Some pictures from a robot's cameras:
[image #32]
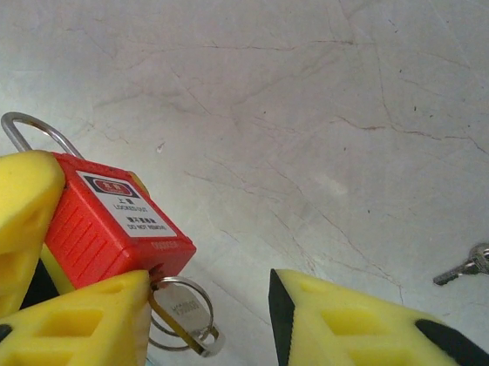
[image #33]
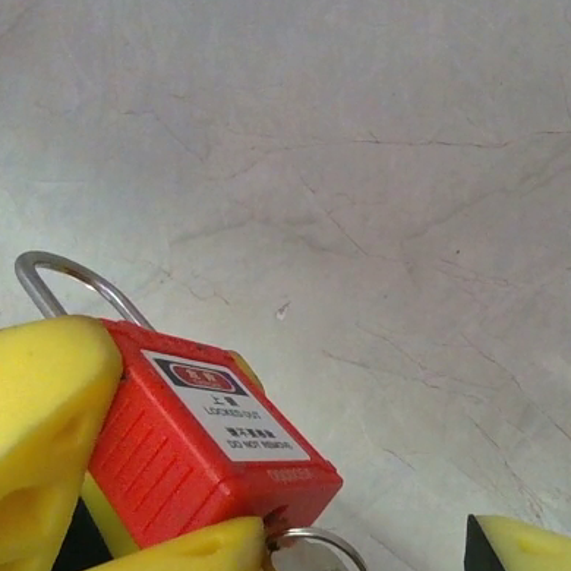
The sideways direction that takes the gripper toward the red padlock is left.
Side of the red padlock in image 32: left.
